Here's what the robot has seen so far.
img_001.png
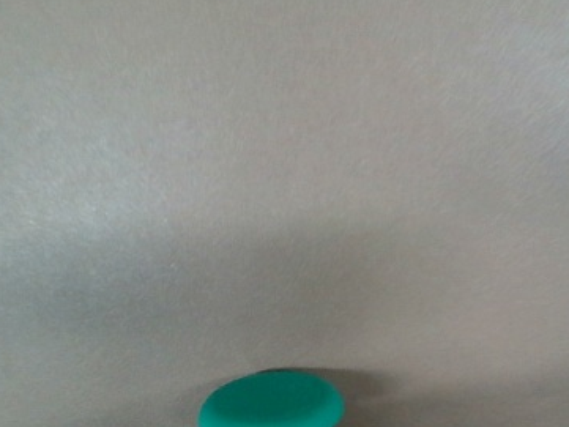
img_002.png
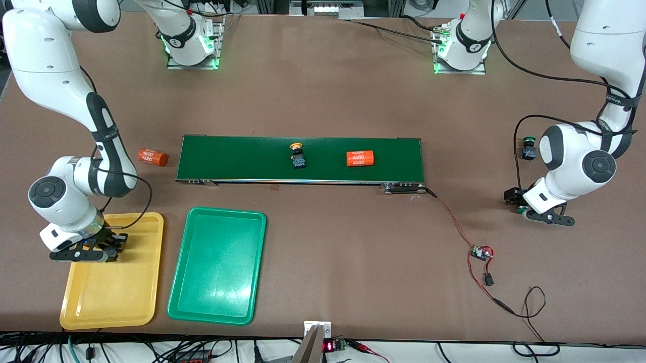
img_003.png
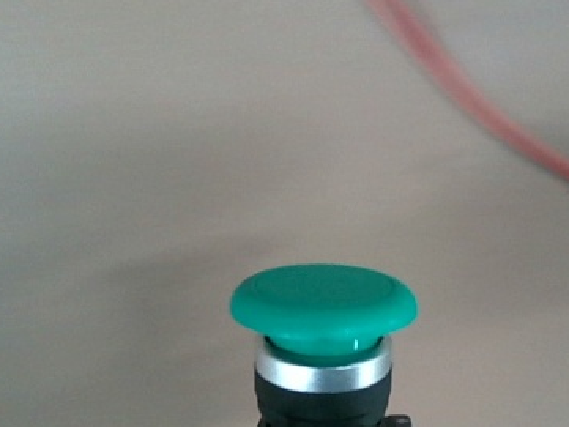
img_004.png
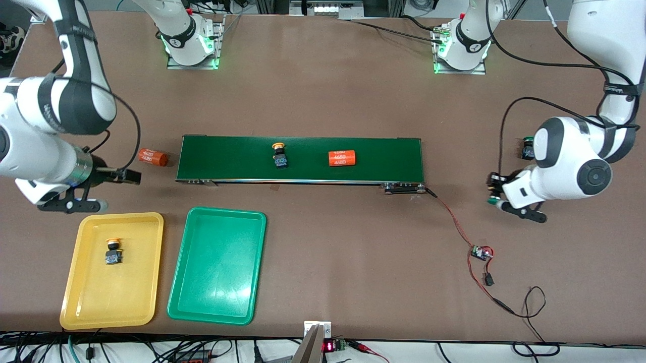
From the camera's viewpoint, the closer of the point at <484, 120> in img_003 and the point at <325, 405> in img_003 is the point at <325, 405> in img_003.
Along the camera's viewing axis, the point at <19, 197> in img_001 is 19 cm out.
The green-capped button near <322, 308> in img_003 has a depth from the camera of 12 cm.
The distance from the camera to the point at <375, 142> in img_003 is 24 cm.
